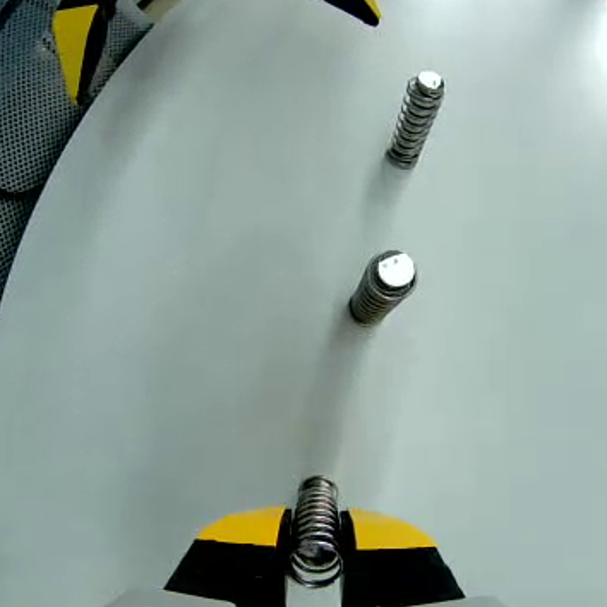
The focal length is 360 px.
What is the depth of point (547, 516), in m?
0.146
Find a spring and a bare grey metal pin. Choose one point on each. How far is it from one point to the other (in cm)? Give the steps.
Spring: at (420, 105), depth ≈ 12.2 cm
Bare grey metal pin: at (386, 280), depth ≈ 10.3 cm
Difference across the image ≈ 8.2 cm
Depth difference = 12.2 − 10.3 = 1.9 cm
Distance = √(difference across the image² + depth difference²) = √(8.2² + 1.9²) = 8.4 cm
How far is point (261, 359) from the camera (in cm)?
15.8
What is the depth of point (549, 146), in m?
0.173
